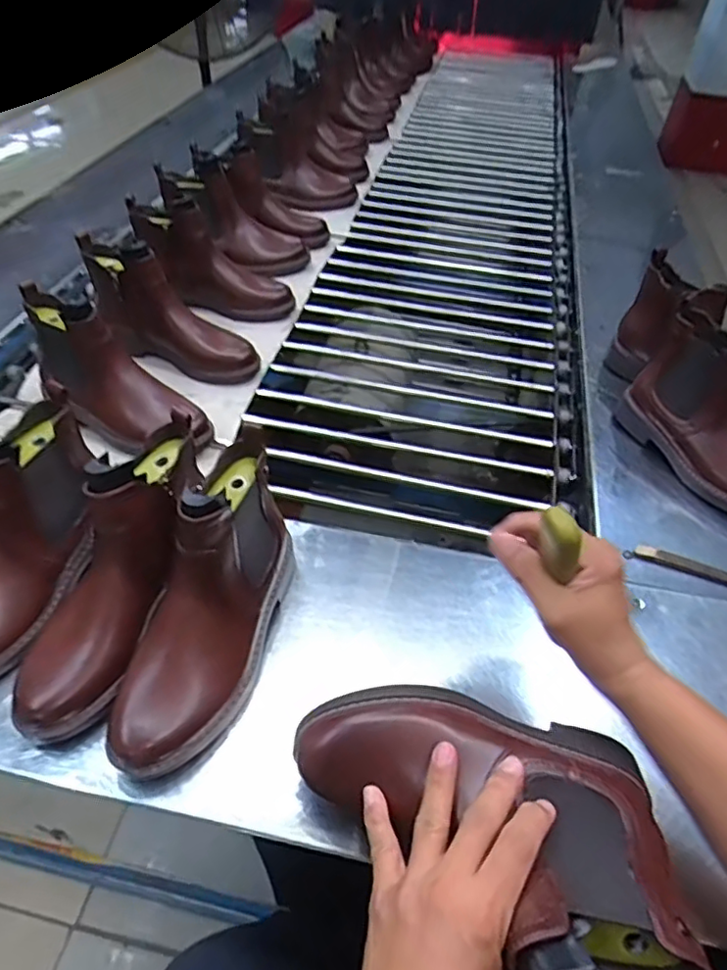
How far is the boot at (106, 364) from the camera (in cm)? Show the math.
Edges: (27, 284), (201, 450)
Real span ≈ 30.5 cm
Span in the image = sqrt((201 - 27)^2 + (450 - 284)^2) = 240 px
Focal length ≈ 600 px
Distance = focal length * real span / span in the image = 600 * 30.5 / 240 = 76.2 cm
